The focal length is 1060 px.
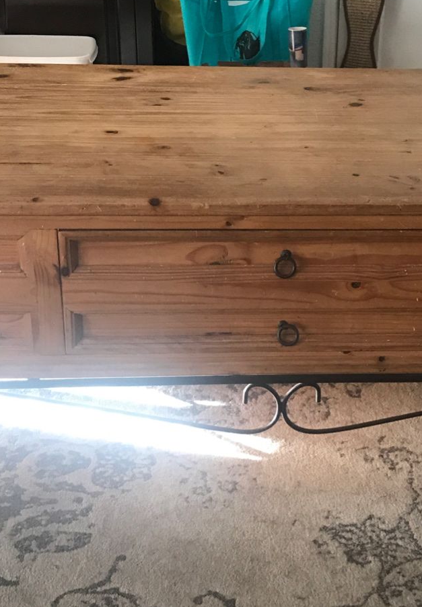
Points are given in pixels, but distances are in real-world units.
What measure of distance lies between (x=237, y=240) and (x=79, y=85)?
2.09 feet

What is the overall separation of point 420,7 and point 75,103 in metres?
1.33

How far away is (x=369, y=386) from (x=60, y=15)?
5.56 feet

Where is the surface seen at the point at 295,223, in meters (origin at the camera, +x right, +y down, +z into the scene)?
(0.13, -0.12, 1.60)

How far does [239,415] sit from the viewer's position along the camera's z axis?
2067 mm

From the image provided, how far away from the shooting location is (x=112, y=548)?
1.71 m

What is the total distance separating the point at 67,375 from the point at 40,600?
341 millimetres

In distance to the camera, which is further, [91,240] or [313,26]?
[313,26]

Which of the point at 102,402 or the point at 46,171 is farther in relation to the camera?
the point at 102,402

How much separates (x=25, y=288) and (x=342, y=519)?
2.10 ft

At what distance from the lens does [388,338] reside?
5.60ft

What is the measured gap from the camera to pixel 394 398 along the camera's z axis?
83.2 inches

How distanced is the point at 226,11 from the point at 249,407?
47.8 inches

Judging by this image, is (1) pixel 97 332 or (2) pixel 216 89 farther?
(2) pixel 216 89

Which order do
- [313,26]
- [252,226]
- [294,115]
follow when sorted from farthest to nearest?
[313,26] > [294,115] > [252,226]

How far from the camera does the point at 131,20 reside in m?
3.24

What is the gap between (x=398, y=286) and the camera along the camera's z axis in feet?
5.45

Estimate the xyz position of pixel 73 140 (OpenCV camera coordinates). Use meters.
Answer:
(-0.23, -0.28, 1.80)

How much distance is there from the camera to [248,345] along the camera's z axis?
1704mm

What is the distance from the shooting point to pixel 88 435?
2.00 meters

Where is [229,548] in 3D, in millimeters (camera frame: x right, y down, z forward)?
(31, 388, 1701)

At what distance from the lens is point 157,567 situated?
65.4 inches

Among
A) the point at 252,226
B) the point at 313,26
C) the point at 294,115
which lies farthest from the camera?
the point at 313,26
